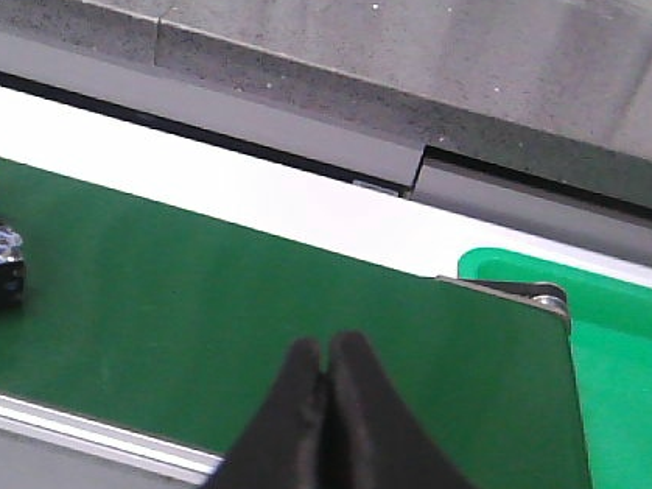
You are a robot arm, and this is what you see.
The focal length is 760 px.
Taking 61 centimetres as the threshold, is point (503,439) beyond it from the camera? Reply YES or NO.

NO

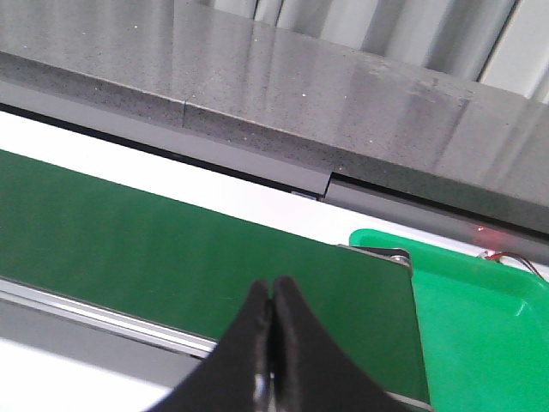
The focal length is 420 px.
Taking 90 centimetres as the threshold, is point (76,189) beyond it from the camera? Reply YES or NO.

NO

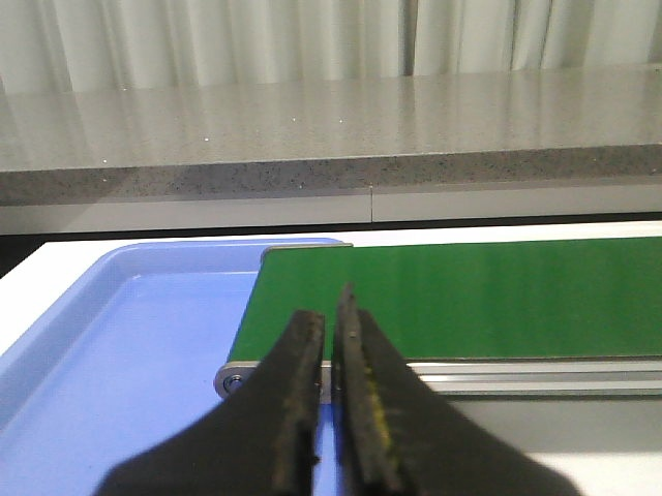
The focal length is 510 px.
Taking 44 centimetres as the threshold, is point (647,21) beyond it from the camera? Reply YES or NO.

YES

